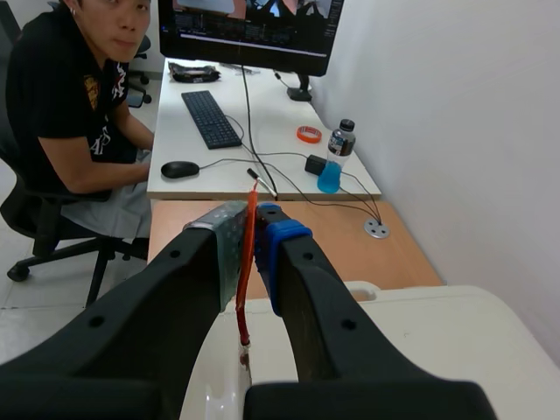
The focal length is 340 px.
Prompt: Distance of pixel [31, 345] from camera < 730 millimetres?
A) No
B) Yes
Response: A

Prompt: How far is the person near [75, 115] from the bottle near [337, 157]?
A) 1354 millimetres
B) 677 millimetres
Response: B

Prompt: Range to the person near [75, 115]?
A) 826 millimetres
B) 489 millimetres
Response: A

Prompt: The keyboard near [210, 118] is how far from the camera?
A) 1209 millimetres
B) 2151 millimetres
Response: A

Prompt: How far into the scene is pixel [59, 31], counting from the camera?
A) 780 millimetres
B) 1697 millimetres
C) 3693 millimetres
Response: A

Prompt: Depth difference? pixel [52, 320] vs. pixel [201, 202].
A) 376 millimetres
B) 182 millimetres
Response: A

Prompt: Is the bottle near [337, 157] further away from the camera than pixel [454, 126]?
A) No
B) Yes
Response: B

